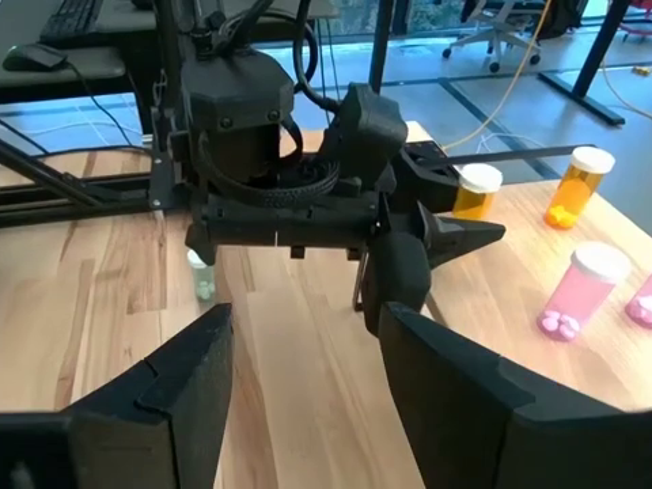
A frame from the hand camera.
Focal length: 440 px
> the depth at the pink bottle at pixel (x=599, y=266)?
about 23.5 centimetres
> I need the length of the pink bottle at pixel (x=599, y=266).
about 6.5 centimetres
